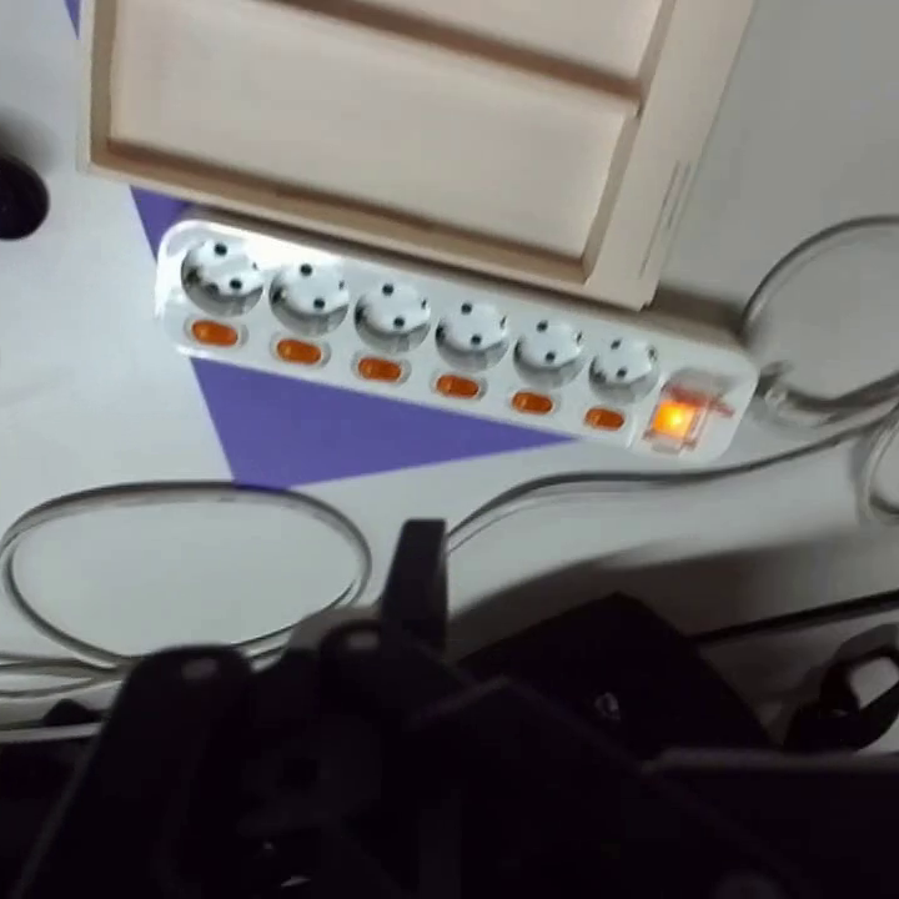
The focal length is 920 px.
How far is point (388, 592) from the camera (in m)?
0.132
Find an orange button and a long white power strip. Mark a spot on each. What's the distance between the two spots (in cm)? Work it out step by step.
Orange button: pixel (535, 403), depth ≈ 49.7 cm
Long white power strip: pixel (285, 304), depth ≈ 46.9 cm
Difference across the image ≈ 13.7 cm
Depth difference = 49.7 − 46.9 = 2.8 cm
Straight-line distance = √(difference across the image² + depth difference²) = √(13.7² + 2.8²) = 14.0 cm
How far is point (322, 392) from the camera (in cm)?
52.4
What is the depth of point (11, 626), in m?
0.587
